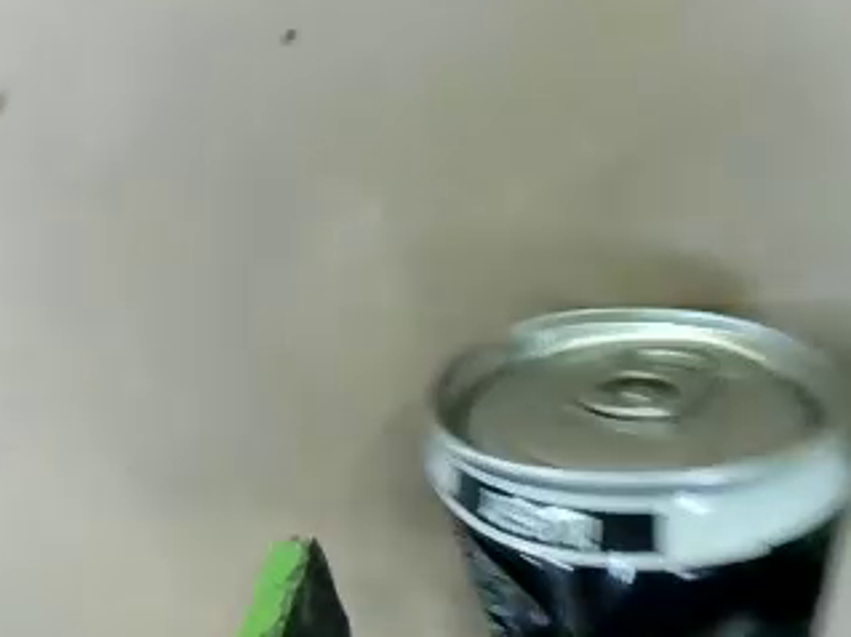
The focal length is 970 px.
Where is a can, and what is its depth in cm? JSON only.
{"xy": [638, 465], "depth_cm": 11.3}
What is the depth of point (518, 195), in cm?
14.0
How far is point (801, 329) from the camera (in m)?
0.15
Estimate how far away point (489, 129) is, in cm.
13.8
